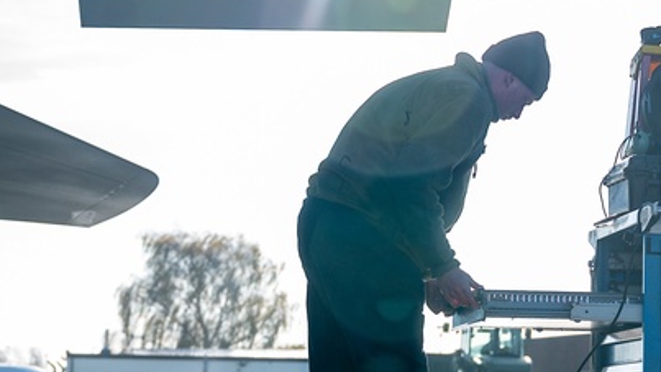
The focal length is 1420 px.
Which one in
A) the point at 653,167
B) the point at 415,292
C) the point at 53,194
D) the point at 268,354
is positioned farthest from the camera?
the point at 268,354

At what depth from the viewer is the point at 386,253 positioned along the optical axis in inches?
168

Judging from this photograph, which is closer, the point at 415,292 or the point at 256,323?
the point at 415,292

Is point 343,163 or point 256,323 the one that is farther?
point 256,323

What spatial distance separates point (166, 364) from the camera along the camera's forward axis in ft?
192

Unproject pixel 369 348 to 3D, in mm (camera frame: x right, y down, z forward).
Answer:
(118, 483, 4231)

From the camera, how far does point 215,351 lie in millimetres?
64096

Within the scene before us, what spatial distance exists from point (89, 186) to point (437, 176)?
9.31 feet

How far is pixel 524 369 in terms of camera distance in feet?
87.6

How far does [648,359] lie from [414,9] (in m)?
1.53

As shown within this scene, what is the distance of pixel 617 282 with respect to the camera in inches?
208

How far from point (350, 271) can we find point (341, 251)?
66 millimetres

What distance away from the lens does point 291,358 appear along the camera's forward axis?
56186 millimetres

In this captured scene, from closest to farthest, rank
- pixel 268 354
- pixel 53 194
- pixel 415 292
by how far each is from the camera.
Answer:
pixel 415 292, pixel 53 194, pixel 268 354

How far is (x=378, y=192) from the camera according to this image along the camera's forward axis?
4285 mm

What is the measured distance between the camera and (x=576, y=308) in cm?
490

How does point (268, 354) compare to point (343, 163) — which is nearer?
point (343, 163)

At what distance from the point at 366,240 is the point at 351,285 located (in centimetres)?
14

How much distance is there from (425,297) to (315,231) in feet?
1.30

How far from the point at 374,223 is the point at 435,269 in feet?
0.87

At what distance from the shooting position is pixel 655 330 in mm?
4842

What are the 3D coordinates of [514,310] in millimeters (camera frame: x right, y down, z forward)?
(620, 420, 4769)

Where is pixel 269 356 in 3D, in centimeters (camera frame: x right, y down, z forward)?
(-246, 696, 5827)
